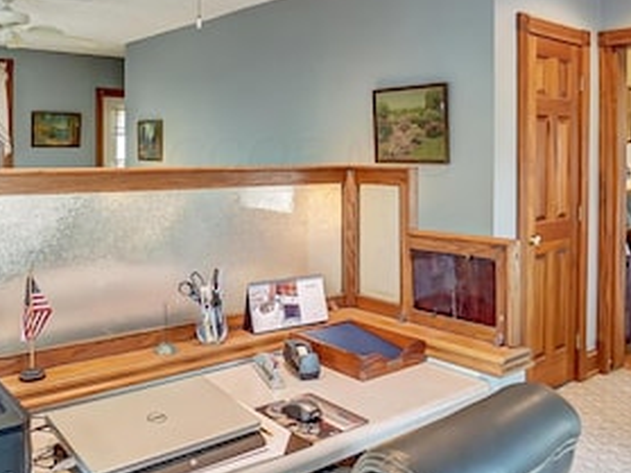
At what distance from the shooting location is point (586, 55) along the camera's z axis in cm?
408

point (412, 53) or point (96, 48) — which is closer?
point (412, 53)

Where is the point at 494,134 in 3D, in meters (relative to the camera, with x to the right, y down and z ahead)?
(0.98, -0.57, 3.53)

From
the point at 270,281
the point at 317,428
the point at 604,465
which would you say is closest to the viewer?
the point at 317,428

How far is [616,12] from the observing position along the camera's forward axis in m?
4.07

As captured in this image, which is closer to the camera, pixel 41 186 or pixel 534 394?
pixel 534 394

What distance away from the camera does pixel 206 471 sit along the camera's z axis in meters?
1.42

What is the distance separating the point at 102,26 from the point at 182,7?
1155 mm

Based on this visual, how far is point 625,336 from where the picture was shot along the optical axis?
15.0ft

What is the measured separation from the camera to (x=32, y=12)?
534 centimetres

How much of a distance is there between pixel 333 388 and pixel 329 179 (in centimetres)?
77

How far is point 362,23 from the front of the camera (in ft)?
13.9

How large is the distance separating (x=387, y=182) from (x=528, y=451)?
1.42m

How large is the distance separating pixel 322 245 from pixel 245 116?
10.6 ft

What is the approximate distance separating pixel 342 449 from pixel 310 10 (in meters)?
3.72

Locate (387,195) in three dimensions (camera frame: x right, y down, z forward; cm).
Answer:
(26, -15, 232)

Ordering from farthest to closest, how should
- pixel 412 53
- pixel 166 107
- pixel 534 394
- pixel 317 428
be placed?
pixel 166 107 > pixel 412 53 > pixel 317 428 > pixel 534 394

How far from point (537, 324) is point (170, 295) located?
2.55m

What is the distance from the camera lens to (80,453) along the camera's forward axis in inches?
55.8

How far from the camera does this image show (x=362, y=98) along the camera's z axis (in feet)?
14.1

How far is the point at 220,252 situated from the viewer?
84.1 inches

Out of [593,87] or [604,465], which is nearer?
[604,465]

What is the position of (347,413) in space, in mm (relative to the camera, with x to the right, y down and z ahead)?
(80, 437, 1729)
